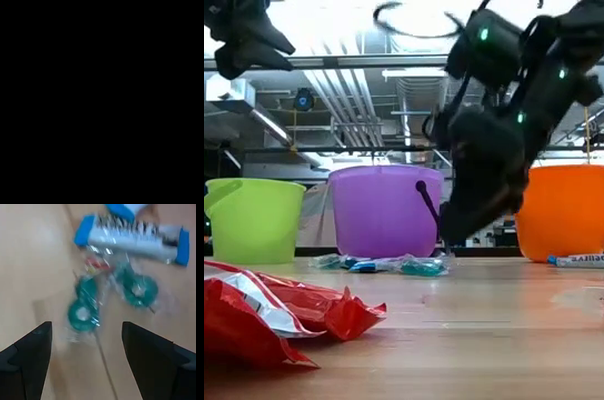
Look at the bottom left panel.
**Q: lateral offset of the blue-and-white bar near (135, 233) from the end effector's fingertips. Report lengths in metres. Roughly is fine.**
right by 0.04 m

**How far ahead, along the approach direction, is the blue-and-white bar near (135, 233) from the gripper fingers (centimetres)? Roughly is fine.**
6 cm

